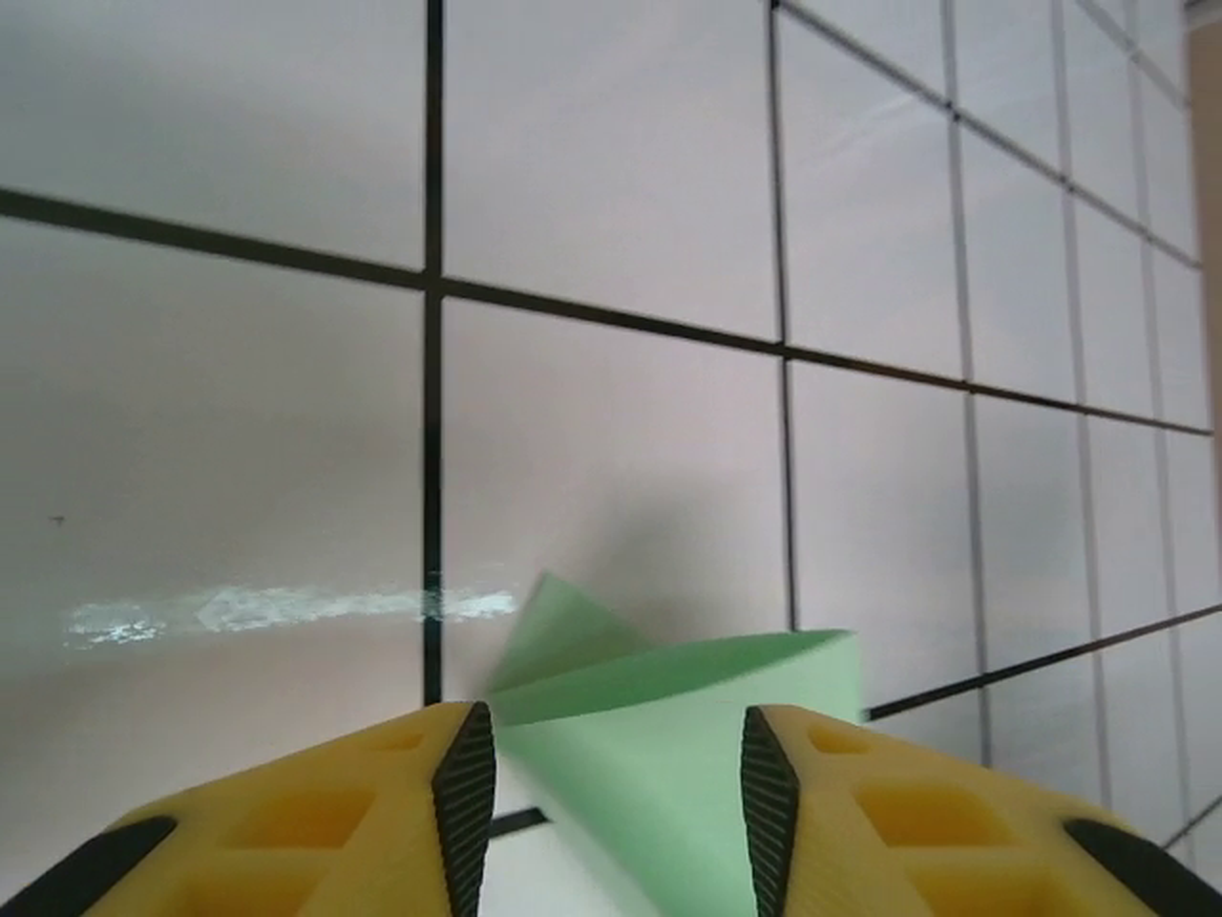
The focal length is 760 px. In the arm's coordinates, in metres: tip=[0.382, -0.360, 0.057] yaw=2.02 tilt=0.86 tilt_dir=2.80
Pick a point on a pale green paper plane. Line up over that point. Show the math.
Pale green paper plane: pixel (657, 734)
Spot straight below the gripper: (430, 680)
Error right in the image ≈ 0.042 m
Error up in the image ≈ -0.014 m
Image right, in the arm's axes = (cos(yaw), sin(yaw)) = (cos(2.02), sin(2.02)) = (-0.434, 0.901)
Image up, in the arm's axes = (-sin(yaw), cos(yaw)) = (-0.901, -0.434)
Move = error right × image right + error up × image up = 0.042 × (-0.434, 0.901) + (-0.014) × (-0.901, -0.434) = (-0.006, 0.044) m
Goal = tip + move = (0.382, -0.360) + (-0.006, 0.044) = (0.376, -0.316) m
Length of the move = √((-0.006)² + 0.044²) = 0.044 m
Already lined up (within 0.02 m)? 0.044 ≥ 0.02, so no
